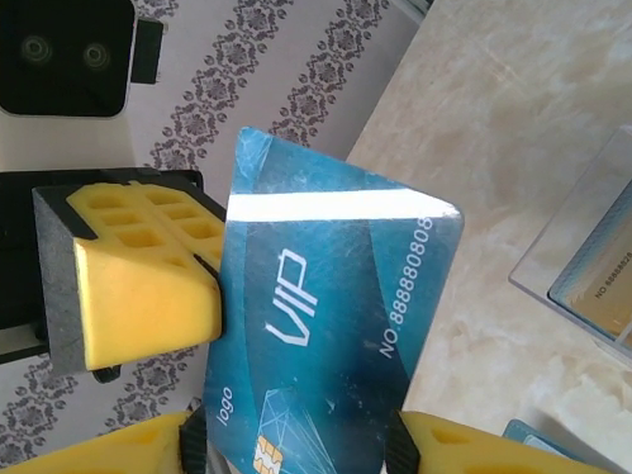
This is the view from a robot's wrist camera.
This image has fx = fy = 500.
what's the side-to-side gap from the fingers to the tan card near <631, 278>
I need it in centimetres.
Right by 15.6 cm.
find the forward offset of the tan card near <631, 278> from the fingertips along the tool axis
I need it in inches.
Roughly 5.1 in.
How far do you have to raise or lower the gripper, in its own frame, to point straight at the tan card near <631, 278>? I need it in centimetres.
Down by 3.9 cm.
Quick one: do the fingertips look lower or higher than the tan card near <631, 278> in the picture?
Lower.
